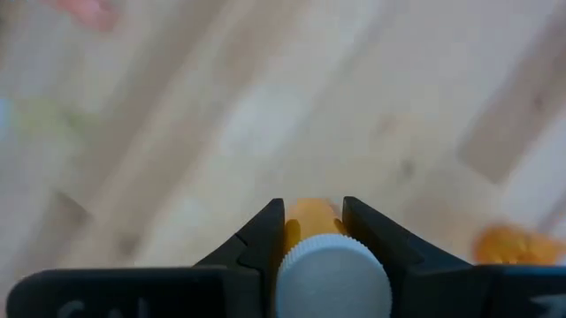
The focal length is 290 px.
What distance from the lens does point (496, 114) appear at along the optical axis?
7.31 inches

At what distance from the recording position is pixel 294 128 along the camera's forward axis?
198mm

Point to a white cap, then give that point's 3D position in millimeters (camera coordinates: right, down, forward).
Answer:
(335, 278), at (11, 25, 61)

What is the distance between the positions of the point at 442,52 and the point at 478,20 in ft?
0.10

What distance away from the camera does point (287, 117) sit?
7.82 inches

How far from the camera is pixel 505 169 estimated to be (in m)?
0.19

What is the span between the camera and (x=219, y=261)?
6.1 cm

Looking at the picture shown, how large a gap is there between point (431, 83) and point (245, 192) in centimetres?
14.6

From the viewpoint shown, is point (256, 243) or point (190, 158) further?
point (190, 158)

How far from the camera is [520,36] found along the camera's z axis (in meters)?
0.18

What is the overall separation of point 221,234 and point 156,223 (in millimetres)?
50

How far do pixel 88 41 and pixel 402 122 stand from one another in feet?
0.77

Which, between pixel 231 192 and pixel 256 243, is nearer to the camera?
pixel 256 243

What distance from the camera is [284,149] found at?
199mm

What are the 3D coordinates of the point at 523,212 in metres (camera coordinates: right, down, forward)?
(0.156, 0.033, 0.186)

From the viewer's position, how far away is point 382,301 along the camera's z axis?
62 millimetres

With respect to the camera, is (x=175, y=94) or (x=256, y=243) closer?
(x=256, y=243)

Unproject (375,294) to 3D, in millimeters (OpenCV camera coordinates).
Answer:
(20, 29, 62)
